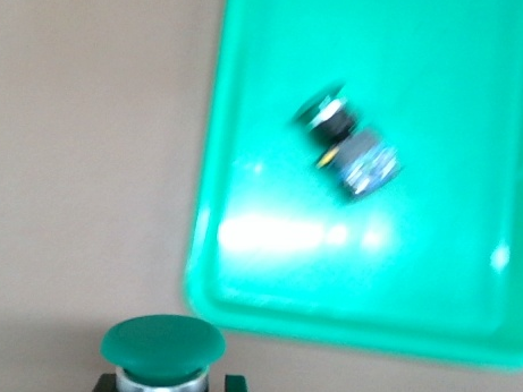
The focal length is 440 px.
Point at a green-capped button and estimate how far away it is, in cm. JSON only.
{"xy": [161, 350], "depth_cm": 12.7}
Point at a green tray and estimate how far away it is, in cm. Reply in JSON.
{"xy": [436, 267], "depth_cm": 32.1}
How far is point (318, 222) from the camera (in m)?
0.324
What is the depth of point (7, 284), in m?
0.320
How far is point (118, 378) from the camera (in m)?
0.126
